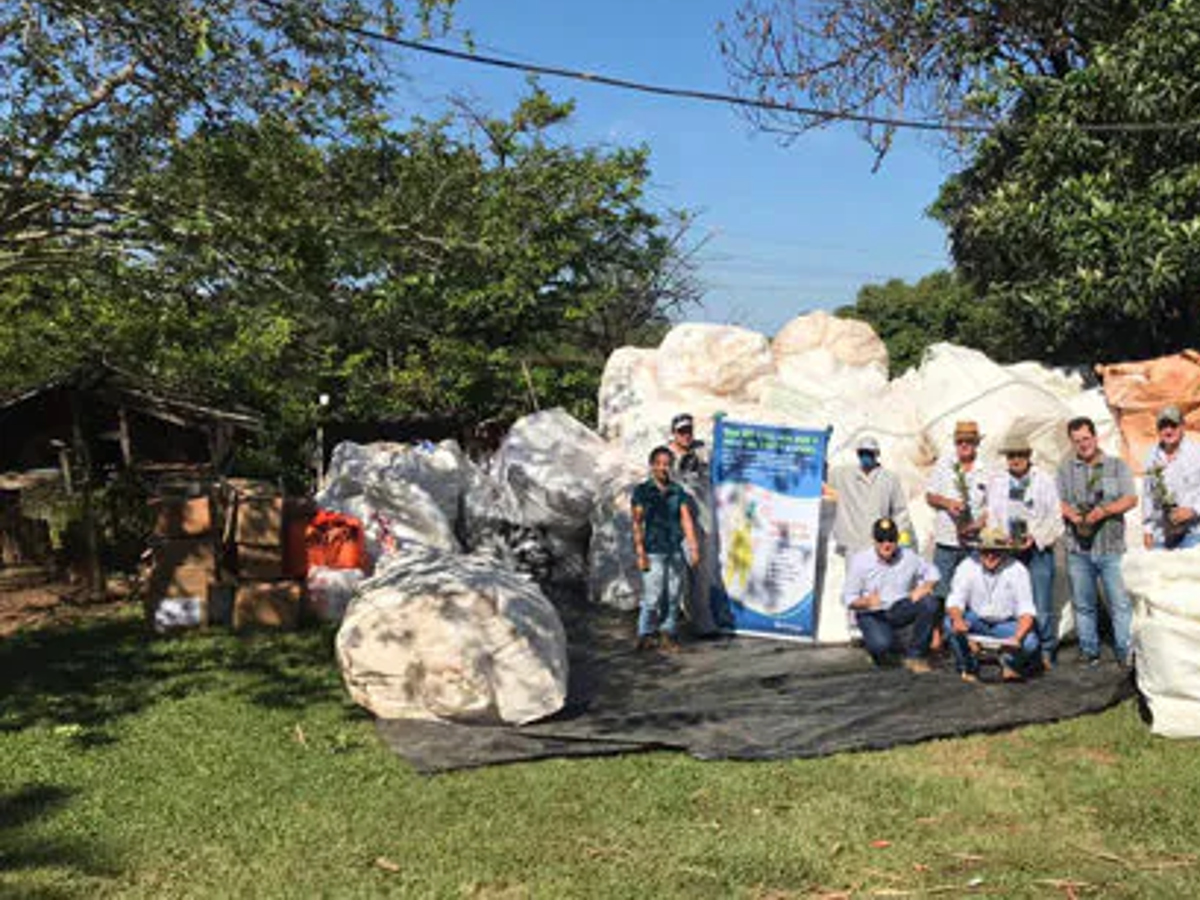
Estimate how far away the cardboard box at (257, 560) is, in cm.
857.8
